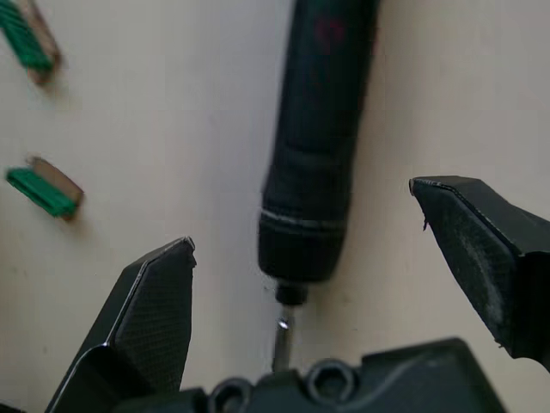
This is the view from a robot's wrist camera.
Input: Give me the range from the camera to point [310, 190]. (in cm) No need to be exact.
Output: 12 cm
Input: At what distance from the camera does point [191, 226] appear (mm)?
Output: 172 mm
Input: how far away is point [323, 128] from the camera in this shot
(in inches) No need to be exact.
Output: 5 in
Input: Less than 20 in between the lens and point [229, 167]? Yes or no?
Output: Yes
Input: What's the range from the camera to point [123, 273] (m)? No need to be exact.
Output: 0.08 m
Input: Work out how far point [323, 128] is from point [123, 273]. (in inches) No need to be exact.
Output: 3 in
